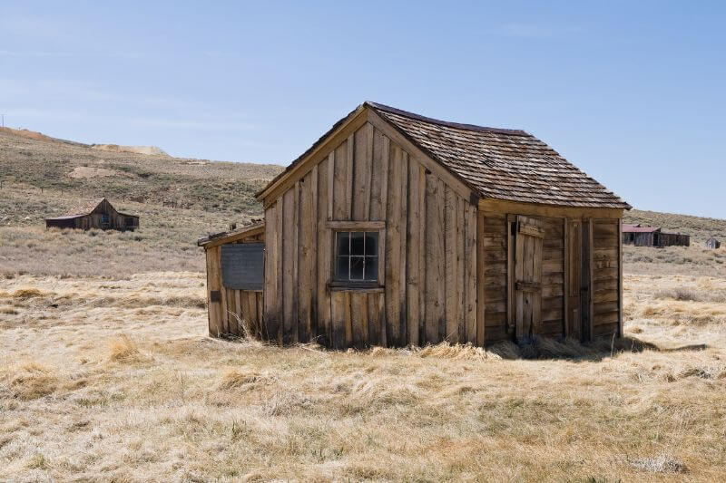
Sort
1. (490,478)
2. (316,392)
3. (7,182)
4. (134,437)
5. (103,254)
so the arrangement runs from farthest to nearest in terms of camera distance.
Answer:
(7,182), (103,254), (316,392), (134,437), (490,478)

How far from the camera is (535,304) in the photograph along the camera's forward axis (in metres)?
13.5

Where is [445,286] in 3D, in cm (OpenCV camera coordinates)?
(128, 71, 1250)

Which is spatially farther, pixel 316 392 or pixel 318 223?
pixel 318 223

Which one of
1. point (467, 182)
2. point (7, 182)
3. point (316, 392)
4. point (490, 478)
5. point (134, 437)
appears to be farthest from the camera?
point (7, 182)

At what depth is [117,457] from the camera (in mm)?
6910

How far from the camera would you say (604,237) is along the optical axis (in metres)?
15.0

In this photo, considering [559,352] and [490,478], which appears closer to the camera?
[490,478]

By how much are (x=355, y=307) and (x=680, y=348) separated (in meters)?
5.44

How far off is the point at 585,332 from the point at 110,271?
20.7 metres

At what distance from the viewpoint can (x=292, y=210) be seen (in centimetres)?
1377

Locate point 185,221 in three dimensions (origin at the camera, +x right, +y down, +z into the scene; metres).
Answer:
(-12.33, -1.39, 55.81)

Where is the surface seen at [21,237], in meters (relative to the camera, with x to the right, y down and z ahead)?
(-17.53, -0.19, 41.22)

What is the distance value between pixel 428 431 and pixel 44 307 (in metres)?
14.1

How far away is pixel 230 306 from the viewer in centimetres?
1495

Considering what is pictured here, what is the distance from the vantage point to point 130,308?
1945 centimetres

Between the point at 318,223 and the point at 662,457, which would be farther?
the point at 318,223

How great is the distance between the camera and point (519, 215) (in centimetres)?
1317

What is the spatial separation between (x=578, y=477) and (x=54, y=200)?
2329 inches

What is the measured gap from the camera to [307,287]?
534 inches

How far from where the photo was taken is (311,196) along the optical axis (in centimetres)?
1361

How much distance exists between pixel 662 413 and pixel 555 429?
1.23 meters

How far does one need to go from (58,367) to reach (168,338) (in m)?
3.64
